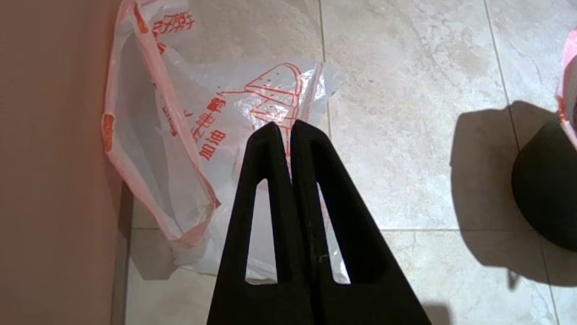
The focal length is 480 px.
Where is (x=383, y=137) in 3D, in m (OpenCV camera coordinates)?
(0.152, -0.041, 0.818)

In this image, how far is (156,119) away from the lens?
0.49 metres

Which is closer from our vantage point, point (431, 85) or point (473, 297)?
point (473, 297)

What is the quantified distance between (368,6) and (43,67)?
2.386 ft

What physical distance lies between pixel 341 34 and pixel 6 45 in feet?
2.29

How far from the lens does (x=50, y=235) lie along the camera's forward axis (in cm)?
35.1

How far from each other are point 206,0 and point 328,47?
242 millimetres

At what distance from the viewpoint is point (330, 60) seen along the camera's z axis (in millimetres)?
871

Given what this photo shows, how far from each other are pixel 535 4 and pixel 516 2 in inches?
1.55

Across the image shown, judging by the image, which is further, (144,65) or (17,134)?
(144,65)

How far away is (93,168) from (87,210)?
0.04 meters

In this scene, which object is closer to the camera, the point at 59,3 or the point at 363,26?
the point at 59,3

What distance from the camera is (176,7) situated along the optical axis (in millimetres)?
616

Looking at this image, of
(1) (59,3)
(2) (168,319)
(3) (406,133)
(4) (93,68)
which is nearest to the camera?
(1) (59,3)

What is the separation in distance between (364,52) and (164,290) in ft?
1.75

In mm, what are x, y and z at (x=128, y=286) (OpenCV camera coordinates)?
(-224, 173, 663)

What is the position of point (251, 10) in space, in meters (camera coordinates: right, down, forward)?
(-0.070, -0.283, 0.898)

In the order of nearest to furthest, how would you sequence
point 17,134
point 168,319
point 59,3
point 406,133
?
point 17,134, point 59,3, point 168,319, point 406,133

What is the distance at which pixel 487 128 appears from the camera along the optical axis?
0.85 m

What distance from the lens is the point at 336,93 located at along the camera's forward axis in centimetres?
84.2

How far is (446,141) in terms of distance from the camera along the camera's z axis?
83.1cm

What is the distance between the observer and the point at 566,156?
0.63m

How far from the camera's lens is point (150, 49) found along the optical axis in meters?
0.48
